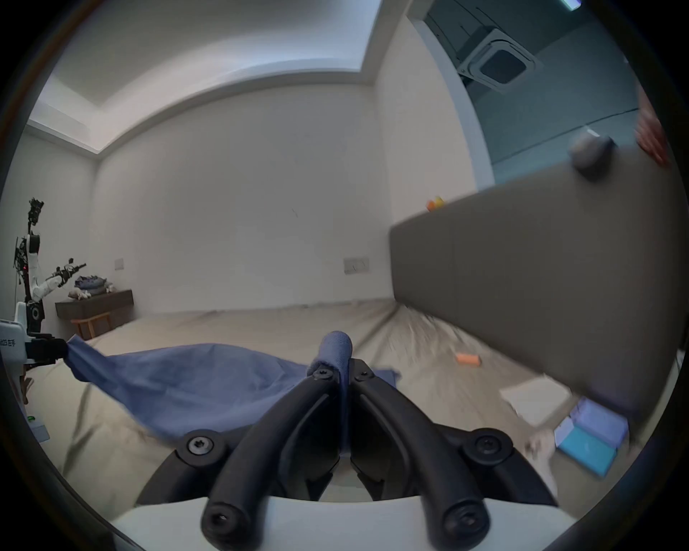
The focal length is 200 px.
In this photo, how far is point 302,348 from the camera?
2.112ft

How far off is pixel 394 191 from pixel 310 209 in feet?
1.90

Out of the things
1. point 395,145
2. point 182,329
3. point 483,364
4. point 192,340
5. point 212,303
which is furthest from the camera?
point 212,303

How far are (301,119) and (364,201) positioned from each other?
0.83 meters

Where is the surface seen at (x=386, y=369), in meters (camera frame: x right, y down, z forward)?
(0.105, 0.236, 0.474)

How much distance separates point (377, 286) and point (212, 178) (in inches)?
57.86

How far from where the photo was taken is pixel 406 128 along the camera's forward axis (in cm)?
91.6

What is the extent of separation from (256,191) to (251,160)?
0.843 feet

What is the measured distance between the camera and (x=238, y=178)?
4.000ft

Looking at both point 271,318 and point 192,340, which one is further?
point 271,318

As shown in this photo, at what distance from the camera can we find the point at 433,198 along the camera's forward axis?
0.85 metres

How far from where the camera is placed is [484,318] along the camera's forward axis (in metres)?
0.52

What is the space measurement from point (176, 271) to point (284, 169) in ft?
3.70

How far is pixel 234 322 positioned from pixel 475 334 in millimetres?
1073

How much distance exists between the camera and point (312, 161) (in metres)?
1.28

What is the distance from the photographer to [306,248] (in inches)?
52.85

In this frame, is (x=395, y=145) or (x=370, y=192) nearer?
(x=395, y=145)

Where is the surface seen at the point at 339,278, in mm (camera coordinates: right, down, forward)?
(-37, 20, 1393)

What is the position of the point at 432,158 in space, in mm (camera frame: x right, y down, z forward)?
(399, -530, 769)

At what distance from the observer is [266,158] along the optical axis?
1233mm

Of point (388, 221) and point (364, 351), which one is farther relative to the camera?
point (388, 221)

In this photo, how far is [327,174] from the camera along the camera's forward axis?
130.6cm

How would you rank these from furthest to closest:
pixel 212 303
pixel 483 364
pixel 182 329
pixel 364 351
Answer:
1. pixel 212 303
2. pixel 182 329
3. pixel 364 351
4. pixel 483 364
